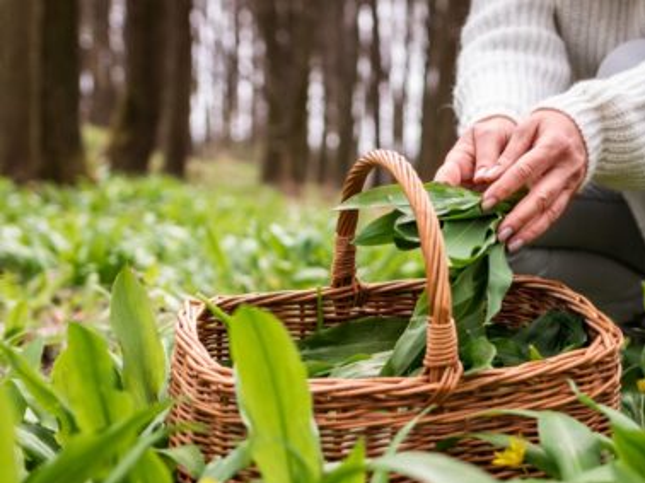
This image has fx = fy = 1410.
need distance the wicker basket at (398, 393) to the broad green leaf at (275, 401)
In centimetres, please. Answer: Straight line: 11.2 centimetres.
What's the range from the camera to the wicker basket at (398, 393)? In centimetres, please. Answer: 120.5 centimetres, roughly.
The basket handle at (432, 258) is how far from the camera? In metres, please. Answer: Estimated at 1.223 metres.
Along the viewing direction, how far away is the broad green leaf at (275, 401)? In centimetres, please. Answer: Around 115.4 centimetres.
